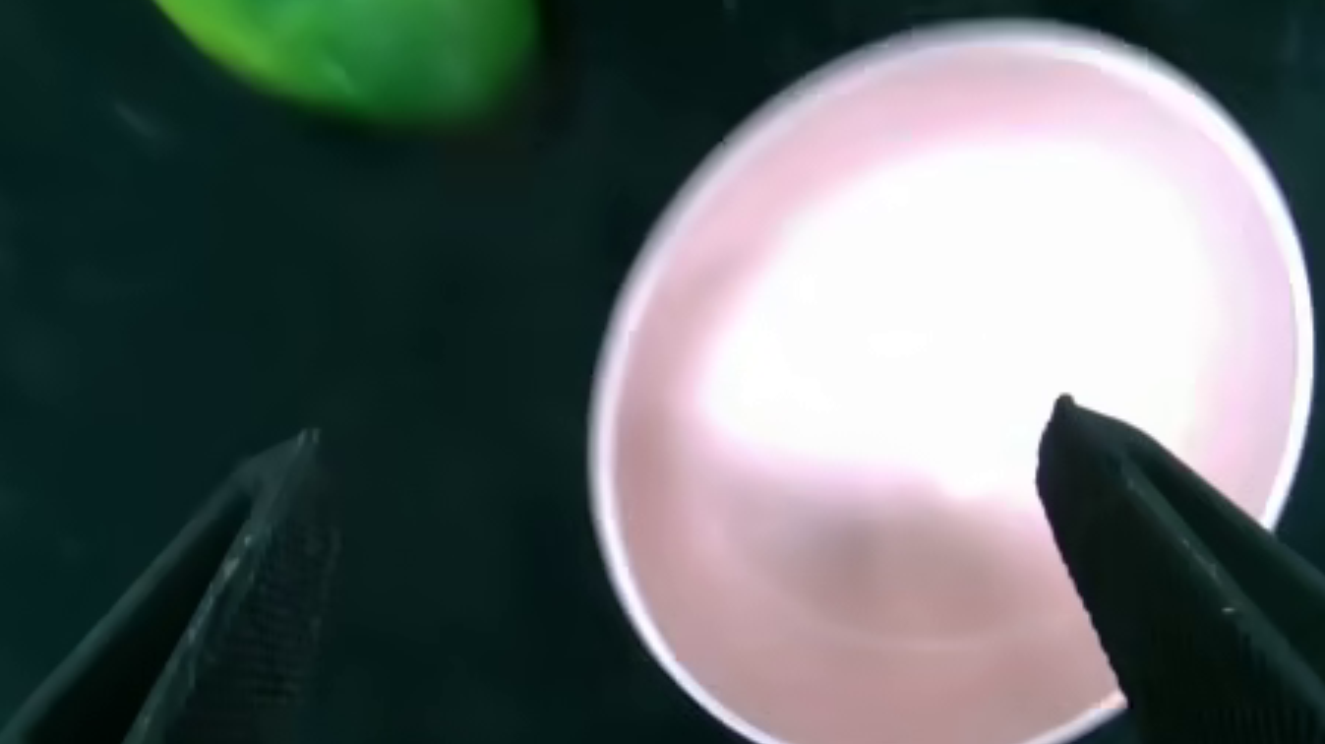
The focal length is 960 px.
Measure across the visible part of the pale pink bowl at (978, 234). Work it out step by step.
Actual size ≈ 14.8 cm
Edges: (694, 699), (1196, 91)
Apparent size = √((1196 − 694)² + (699 − 91)²) = 788 px
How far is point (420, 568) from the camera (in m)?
0.251
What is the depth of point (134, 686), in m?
0.083
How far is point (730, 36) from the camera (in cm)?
22.5
